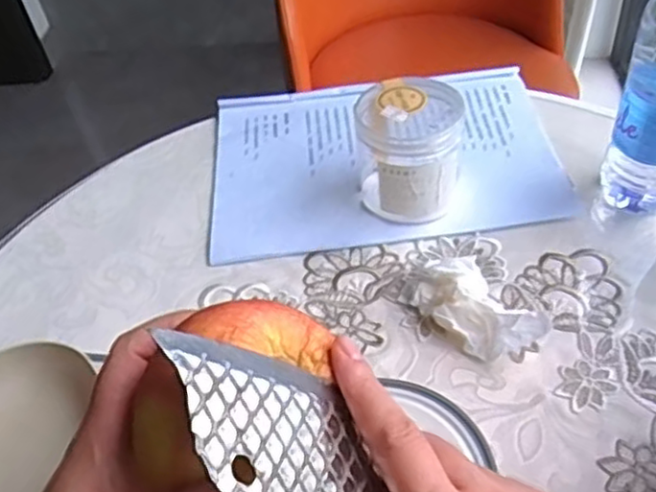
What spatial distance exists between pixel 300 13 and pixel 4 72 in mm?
1245

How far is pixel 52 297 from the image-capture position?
52.3 centimetres

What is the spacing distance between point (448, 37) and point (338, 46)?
18.9 cm

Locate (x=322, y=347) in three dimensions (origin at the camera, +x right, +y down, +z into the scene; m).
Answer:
(-0.002, 0.041, 0.275)

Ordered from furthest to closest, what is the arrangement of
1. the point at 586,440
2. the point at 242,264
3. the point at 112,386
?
the point at 242,264, the point at 586,440, the point at 112,386

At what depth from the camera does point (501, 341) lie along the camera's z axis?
43.3 centimetres

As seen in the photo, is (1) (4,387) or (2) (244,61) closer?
(1) (4,387)

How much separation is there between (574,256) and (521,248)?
0.129 feet

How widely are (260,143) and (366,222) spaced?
14.4 cm

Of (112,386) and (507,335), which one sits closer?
(112,386)

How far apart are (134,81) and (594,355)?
189.5 cm

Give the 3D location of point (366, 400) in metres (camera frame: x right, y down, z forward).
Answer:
(0.015, 0.058, 0.256)

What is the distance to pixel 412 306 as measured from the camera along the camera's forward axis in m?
0.475

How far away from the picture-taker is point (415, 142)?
0.500m

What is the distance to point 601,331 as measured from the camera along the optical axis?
448 millimetres

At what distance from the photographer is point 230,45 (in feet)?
6.576

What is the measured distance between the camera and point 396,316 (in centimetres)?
47.7

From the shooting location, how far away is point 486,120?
2.005 ft

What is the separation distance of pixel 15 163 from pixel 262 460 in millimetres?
1955

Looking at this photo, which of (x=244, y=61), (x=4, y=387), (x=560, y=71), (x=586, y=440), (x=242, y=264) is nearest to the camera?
(x=586, y=440)

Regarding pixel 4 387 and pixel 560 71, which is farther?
pixel 560 71

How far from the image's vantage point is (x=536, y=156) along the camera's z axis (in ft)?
1.887

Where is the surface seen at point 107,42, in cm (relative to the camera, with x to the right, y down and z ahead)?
(-64.5, -59.8, 204.9)
